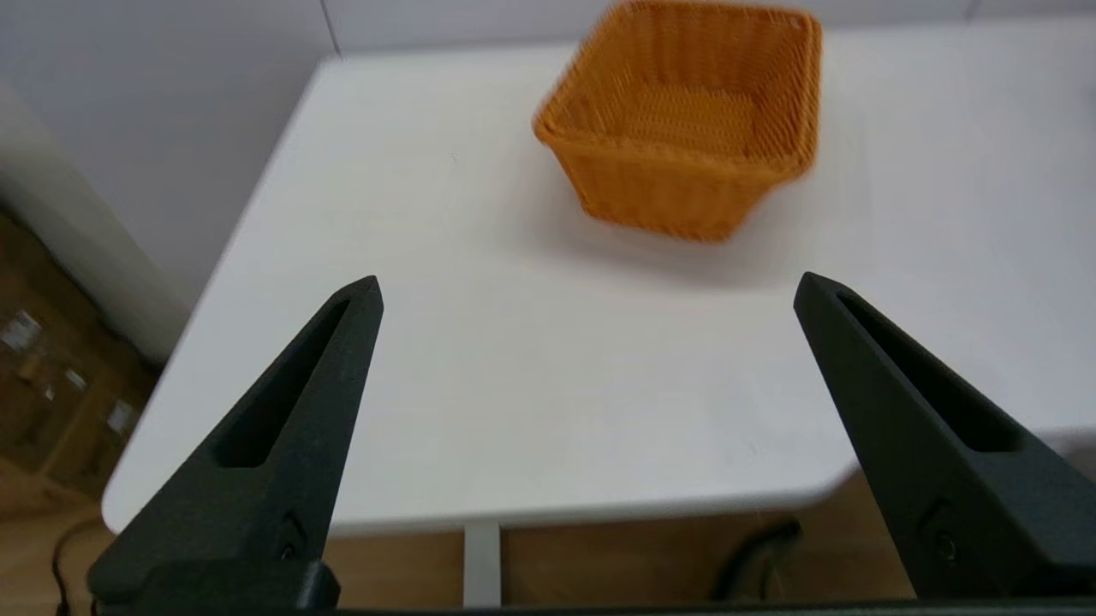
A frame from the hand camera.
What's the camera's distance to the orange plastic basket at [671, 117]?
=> 21.7 inches
